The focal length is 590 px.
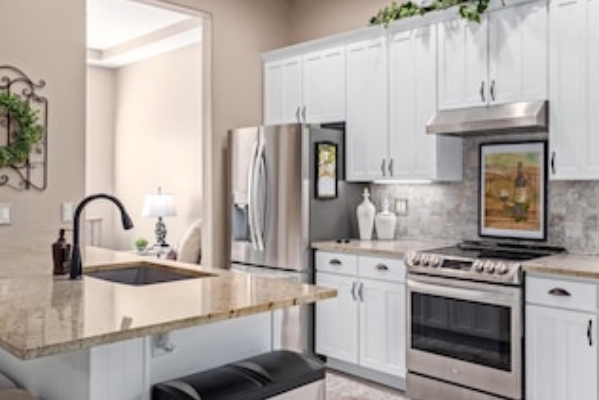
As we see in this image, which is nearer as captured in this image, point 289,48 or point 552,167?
point 552,167

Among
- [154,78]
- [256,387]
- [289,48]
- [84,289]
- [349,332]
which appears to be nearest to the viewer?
[256,387]

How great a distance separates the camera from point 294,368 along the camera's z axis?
7.27 ft

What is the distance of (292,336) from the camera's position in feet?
14.7

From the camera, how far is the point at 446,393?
11.5ft

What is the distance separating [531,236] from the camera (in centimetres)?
368

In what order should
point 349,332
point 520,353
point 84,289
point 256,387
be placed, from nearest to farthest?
point 256,387 → point 84,289 → point 520,353 → point 349,332

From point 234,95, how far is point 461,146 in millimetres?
2048

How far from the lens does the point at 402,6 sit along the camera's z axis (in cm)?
416

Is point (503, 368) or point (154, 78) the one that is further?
point (154, 78)

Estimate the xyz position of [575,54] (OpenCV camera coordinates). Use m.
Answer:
(1.58, -0.84, 3.21)

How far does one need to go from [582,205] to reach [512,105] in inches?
29.9

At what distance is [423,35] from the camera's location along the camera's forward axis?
401 centimetres

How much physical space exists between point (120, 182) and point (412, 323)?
5.80 m

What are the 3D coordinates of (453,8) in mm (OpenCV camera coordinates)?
(1027, -1266, 3781)

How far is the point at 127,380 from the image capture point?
2.04 meters

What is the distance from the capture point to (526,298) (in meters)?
3.12

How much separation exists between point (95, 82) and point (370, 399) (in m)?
6.35

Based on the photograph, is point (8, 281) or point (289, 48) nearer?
point (8, 281)

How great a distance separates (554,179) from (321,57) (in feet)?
7.13

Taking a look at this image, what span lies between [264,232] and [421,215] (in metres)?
1.22

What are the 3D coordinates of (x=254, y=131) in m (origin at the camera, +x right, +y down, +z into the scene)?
(-0.33, -0.54, 4.70)

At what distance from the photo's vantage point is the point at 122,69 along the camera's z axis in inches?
332
